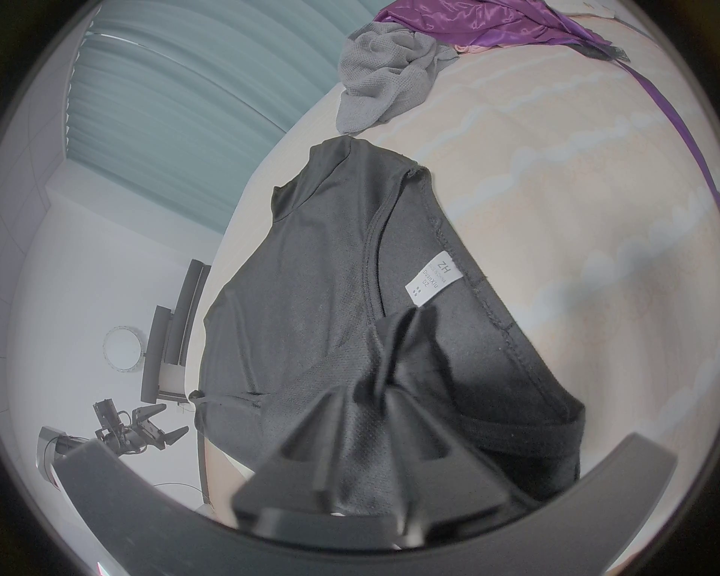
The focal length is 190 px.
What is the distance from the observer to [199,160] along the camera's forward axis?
1.30 meters

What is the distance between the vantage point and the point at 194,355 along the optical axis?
555mm

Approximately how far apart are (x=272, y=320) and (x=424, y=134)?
0.26 m

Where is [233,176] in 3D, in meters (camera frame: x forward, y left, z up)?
(1.534, 1.232, 1.096)

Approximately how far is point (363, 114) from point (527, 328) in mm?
304

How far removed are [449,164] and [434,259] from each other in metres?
0.08

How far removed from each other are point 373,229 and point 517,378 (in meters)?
0.13

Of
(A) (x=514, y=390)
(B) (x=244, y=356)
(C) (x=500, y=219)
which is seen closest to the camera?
(A) (x=514, y=390)

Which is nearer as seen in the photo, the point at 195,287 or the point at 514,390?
the point at 514,390

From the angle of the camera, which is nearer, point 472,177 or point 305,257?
point 472,177

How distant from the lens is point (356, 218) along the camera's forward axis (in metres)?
0.17

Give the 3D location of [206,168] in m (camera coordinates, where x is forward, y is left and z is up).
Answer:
(1.394, 1.500, 1.169)

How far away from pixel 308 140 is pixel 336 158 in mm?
339

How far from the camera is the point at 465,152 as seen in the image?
0.387 feet

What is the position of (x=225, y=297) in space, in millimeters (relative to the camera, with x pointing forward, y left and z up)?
(386, 303, -22)

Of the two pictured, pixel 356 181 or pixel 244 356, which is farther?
pixel 244 356

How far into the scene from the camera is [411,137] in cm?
16.3

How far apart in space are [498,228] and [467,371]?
0.257ft

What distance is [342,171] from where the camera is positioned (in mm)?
211

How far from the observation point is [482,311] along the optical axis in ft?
0.28

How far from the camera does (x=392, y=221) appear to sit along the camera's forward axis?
140mm

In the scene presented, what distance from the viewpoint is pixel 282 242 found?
26.0cm

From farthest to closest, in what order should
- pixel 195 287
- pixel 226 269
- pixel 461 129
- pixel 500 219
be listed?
pixel 195 287
pixel 226 269
pixel 461 129
pixel 500 219
